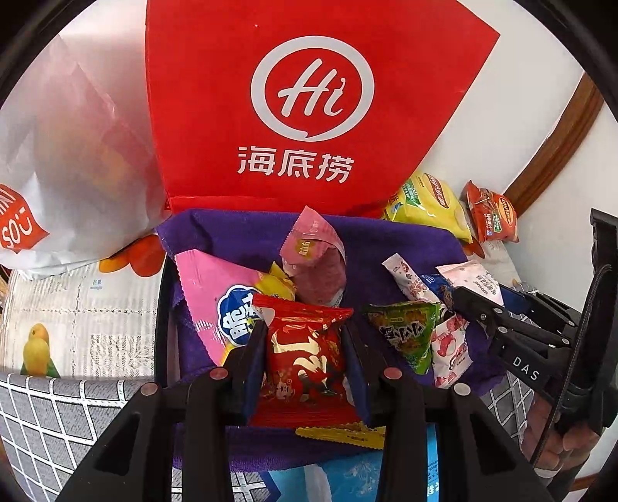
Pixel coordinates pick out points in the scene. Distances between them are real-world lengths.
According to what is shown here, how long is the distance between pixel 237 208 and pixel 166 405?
0.180 m

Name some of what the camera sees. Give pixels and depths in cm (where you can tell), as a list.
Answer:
- large pink bag (216, 294): 13.6 cm
- pink packet (313, 251): 16.4 cm
- white plastic bag (77, 155)
- red Haidilao bag (309, 104): 13.5 cm
- purple cloth-lined basket (240, 228): 21.4 cm
- green packet (406, 328): 18.4 cm

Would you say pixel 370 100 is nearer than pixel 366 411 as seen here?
No

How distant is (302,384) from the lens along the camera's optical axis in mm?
93

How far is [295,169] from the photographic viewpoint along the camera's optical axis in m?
0.185

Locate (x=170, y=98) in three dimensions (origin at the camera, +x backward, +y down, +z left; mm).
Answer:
(-107, -111, 88)

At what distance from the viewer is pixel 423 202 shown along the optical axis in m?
0.279

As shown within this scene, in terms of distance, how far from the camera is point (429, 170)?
1.124 feet

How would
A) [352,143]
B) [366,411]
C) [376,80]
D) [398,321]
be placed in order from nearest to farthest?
[366,411] < [376,80] < [352,143] < [398,321]

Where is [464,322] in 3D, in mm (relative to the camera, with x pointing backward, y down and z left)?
(-207, 57, -170)

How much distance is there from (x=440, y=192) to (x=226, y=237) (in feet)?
1.010

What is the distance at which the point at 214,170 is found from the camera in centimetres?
17.1

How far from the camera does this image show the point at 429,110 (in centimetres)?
13.6

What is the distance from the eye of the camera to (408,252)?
264 millimetres

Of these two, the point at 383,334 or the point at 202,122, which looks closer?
the point at 202,122

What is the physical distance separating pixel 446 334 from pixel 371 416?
0.573 feet

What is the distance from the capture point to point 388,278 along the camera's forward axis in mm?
248

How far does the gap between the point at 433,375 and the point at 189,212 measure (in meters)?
0.283
